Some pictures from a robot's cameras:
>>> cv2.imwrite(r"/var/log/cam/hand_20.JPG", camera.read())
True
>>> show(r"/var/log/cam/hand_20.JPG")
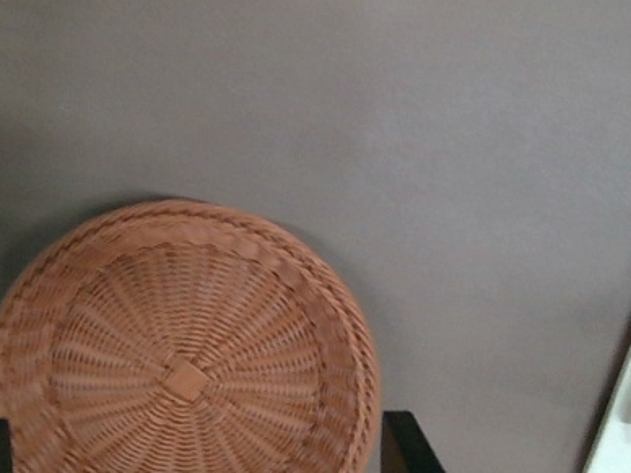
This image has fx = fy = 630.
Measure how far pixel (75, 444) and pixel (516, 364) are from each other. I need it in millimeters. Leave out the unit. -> 369
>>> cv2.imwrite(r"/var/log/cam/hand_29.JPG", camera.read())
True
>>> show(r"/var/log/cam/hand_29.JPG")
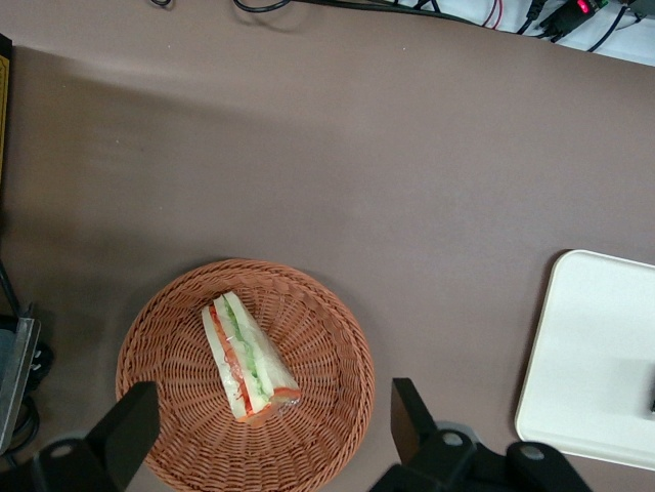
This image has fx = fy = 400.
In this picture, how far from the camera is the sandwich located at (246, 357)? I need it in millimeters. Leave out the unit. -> 404
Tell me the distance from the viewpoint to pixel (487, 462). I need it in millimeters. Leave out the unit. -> 102
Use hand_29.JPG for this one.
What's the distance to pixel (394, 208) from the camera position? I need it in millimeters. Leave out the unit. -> 499
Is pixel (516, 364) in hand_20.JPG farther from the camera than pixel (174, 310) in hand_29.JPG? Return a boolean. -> true
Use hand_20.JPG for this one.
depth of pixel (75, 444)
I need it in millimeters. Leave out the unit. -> 504
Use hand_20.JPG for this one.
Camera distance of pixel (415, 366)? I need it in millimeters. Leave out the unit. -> 536
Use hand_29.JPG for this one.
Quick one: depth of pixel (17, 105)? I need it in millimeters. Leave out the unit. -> 471
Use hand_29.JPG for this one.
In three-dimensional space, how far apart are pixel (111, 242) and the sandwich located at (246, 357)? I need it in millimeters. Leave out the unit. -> 234
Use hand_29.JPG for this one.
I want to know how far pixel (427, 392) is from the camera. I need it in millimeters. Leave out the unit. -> 516
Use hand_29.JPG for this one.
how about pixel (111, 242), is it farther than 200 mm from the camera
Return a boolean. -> true
